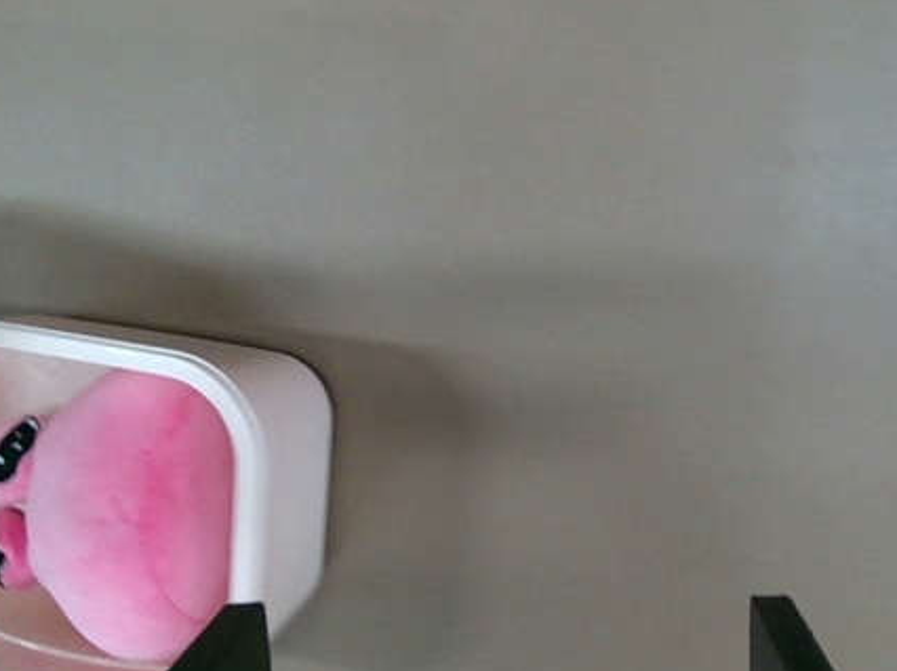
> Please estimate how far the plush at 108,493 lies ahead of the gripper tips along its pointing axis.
around 0.303 m
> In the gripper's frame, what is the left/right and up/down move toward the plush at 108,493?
left 0.253 m, down 0.079 m
